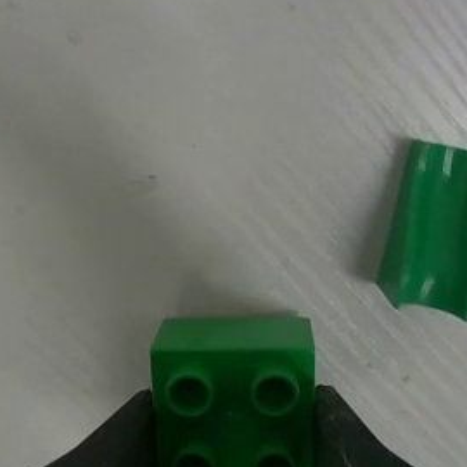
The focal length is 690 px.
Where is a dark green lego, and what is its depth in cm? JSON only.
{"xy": [234, 379], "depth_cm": 13.4}
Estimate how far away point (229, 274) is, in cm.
14.9
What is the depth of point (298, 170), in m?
0.142
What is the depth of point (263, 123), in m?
0.140
